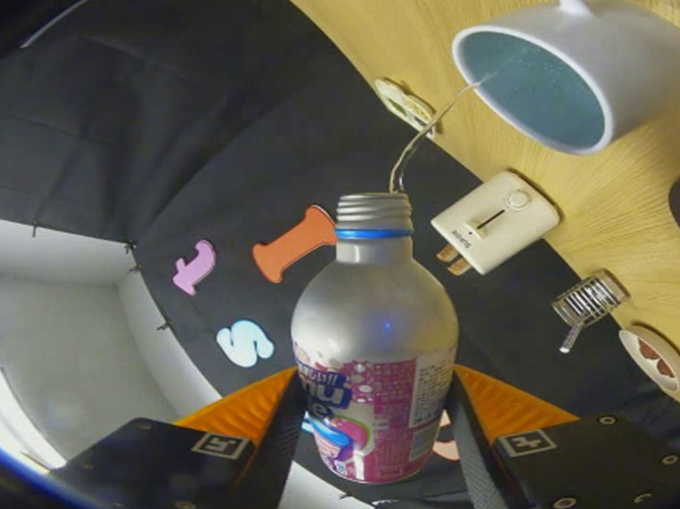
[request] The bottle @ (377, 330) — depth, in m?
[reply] ~0.100 m.
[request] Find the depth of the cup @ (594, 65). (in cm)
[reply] ~6.1 cm.
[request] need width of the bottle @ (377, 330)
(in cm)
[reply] ~5.8 cm.
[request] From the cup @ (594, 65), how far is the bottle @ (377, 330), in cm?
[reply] ~11.3 cm.
